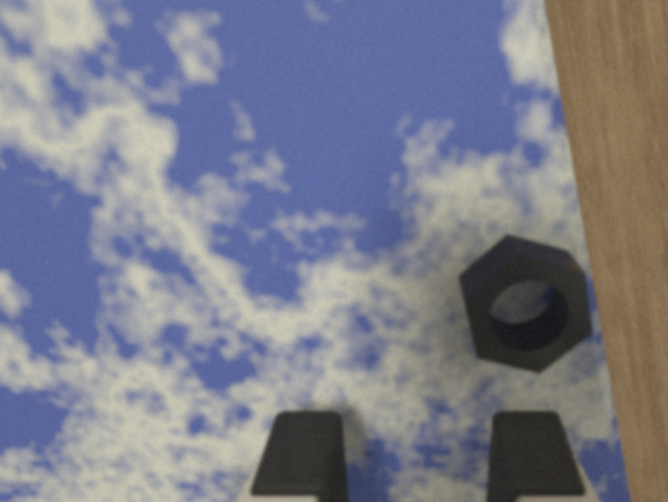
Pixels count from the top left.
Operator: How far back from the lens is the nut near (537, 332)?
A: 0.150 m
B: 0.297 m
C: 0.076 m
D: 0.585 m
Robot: C: 0.076 m
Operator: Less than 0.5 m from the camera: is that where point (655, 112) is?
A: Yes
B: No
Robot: B: No
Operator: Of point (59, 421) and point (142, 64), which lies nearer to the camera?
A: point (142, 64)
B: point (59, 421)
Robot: A: point (142, 64)
